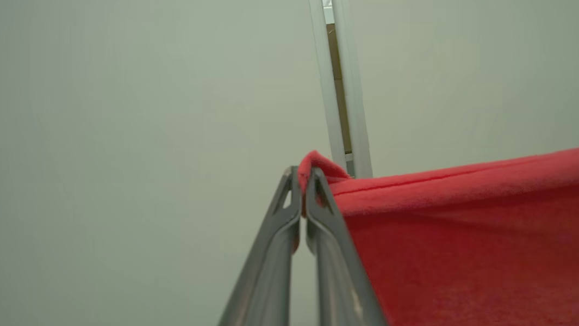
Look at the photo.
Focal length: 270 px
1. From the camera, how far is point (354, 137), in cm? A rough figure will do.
58 centimetres.
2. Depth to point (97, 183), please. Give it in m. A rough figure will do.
0.52 metres.
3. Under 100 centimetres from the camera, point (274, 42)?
Yes.
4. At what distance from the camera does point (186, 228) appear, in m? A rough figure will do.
0.54 metres.
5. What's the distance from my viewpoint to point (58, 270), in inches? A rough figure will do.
20 inches.
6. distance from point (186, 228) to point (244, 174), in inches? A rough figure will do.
6 inches.
